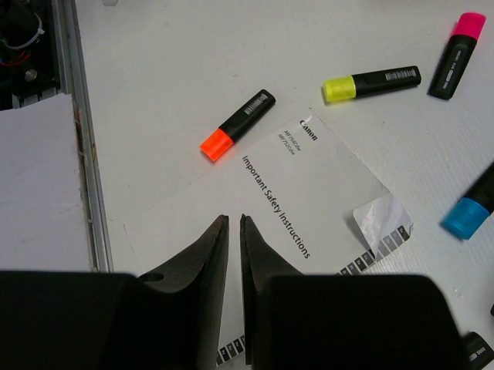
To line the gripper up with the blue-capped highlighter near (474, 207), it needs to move 22 centimeters right.
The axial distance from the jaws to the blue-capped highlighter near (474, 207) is 9 centimeters.
